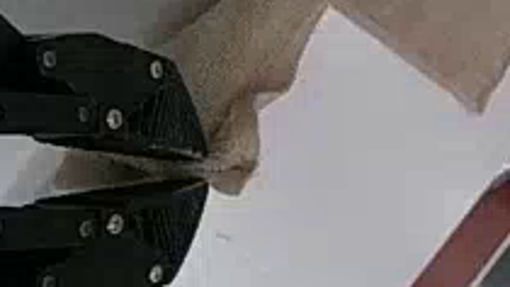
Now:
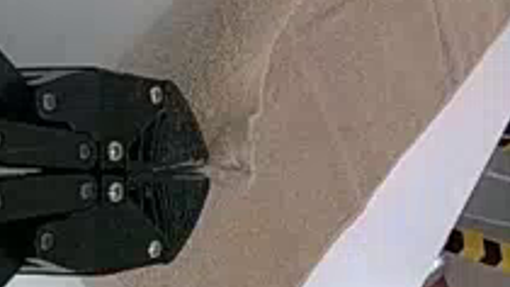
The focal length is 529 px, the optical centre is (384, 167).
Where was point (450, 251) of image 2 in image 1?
out of view
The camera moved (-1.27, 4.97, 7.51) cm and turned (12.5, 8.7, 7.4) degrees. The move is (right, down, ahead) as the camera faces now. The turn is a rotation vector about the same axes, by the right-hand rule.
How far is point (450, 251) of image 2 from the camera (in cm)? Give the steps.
Same point in image 1: out of view, so can't triangulate
Depth ≈ 251.6 cm
